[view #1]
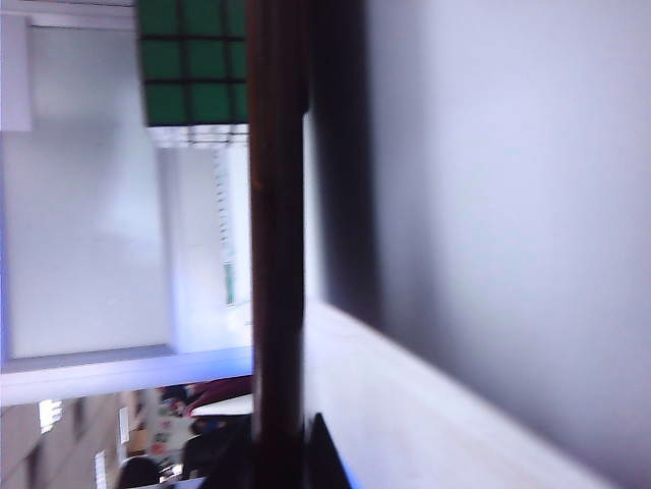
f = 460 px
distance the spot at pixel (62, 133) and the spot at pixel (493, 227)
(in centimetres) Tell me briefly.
approx 77.7 cm
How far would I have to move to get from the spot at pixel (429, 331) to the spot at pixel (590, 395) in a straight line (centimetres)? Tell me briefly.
About 9.3 cm, straight-line.
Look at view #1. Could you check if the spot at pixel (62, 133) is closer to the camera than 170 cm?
Yep
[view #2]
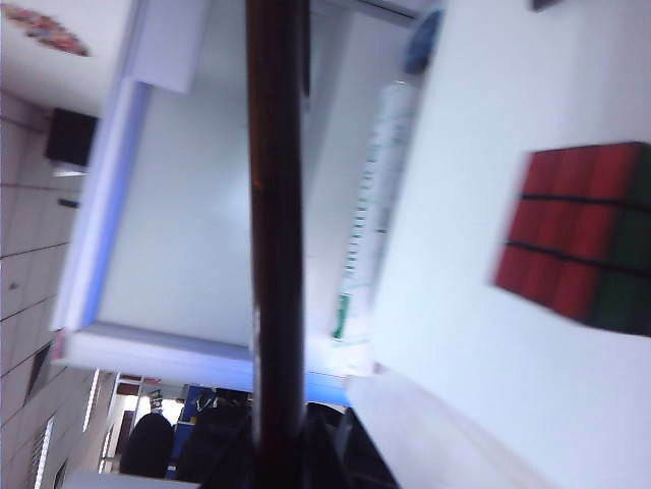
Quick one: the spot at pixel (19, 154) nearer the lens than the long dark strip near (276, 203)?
Nope
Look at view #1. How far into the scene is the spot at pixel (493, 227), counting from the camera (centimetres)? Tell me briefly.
Roughly 15.6 cm from the viewpoint.
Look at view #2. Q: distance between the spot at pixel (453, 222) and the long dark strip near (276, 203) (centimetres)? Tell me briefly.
32.2 cm
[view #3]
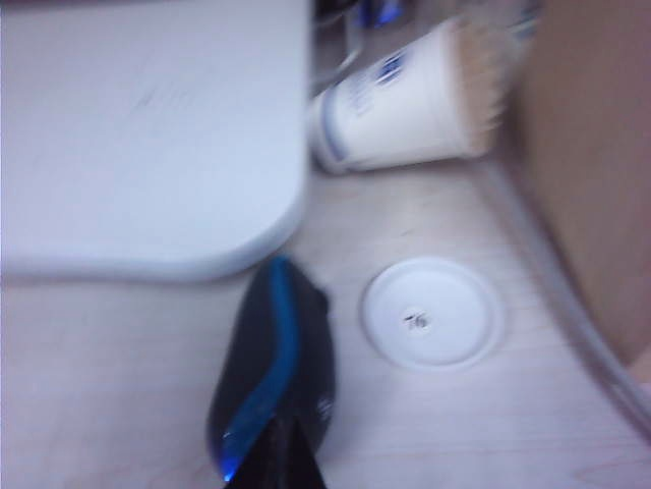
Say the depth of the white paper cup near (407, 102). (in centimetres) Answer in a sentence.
I'd estimate 24.9 cm.
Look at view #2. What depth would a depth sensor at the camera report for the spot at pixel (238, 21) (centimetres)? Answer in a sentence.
Its depth is about 69.1 cm.
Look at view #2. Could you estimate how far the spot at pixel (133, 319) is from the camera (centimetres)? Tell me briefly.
Roughly 69.3 cm from the viewpoint.
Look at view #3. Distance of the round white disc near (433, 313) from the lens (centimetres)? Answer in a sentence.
It's 24.1 cm away.
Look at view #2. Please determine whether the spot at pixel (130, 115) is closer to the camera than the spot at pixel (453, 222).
Nope
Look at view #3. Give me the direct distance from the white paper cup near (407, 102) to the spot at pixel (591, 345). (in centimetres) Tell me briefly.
~15.2 cm
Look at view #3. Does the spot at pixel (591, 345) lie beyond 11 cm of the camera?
Yep
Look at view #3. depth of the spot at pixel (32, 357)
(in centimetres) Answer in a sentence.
The depth is 24.9 cm.
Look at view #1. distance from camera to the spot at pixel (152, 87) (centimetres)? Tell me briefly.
Roughly 20.1 cm from the viewpoint.
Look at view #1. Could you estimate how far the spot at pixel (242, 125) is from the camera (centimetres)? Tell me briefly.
About 21.3 cm.
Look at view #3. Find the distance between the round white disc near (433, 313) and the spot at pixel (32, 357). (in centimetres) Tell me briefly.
Straight line: 21.5 cm.
